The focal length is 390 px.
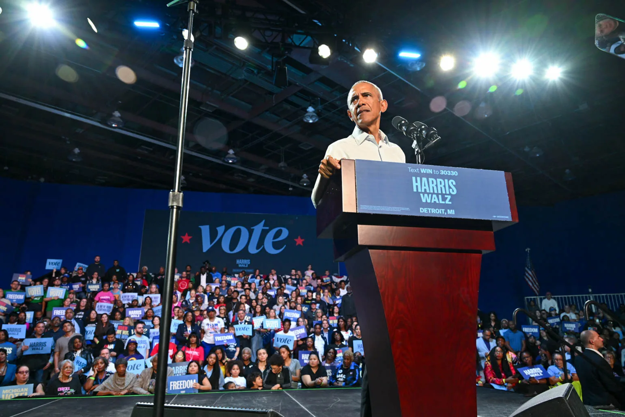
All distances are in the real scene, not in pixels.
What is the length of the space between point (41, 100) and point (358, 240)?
10766 millimetres

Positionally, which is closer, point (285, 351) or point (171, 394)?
point (171, 394)

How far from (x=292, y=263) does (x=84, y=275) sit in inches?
258

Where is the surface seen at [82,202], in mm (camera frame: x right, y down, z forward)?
(-7715, -204, 13047)

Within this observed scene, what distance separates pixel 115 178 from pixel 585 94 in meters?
15.0

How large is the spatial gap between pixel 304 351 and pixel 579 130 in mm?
9512

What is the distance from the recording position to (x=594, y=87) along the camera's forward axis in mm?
8602

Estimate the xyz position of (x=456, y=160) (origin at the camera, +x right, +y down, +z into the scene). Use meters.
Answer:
(4.73, -1.56, 12.78)

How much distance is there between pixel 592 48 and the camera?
7352 millimetres

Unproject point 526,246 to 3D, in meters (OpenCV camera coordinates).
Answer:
(8.47, 1.49, 15.38)

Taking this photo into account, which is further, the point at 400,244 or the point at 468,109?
the point at 468,109

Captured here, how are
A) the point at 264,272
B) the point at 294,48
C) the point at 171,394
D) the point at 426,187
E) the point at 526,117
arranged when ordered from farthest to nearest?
the point at 264,272, the point at 526,117, the point at 294,48, the point at 171,394, the point at 426,187

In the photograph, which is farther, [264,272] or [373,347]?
[264,272]

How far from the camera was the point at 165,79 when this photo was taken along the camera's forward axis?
28.3 feet

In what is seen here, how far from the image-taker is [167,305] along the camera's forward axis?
4.12 feet

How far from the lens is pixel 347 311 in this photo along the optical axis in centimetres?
942

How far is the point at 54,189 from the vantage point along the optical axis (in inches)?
507

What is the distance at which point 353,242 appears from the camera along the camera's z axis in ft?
4.49

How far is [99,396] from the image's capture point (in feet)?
14.8

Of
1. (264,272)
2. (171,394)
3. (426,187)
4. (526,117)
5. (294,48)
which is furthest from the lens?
(264,272)

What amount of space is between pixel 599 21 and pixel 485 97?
17.6 feet

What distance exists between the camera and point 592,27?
22.0ft

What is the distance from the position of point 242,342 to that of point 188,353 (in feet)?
3.73
